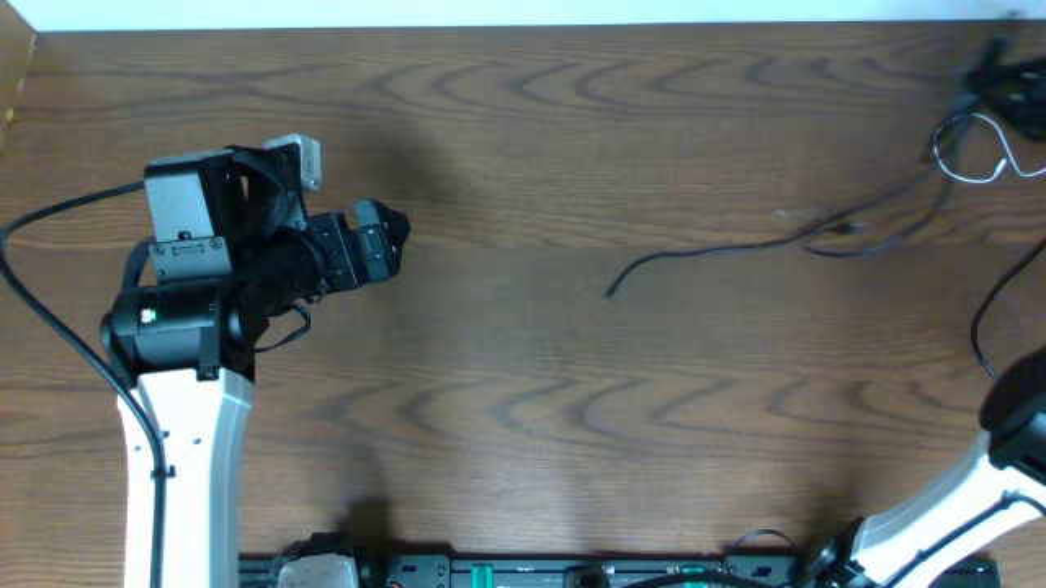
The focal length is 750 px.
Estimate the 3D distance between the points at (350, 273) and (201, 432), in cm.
20.0
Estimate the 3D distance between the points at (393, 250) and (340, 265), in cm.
5.5
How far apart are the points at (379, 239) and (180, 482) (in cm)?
25.0
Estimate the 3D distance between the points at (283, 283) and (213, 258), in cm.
7.3
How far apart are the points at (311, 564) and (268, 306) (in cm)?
26.2
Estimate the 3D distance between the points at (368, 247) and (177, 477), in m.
0.246
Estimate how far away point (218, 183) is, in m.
0.501
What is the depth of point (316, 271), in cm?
59.4
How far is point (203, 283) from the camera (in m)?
0.461
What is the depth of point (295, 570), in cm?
65.8
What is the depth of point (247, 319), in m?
0.474
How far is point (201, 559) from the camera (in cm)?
40.8
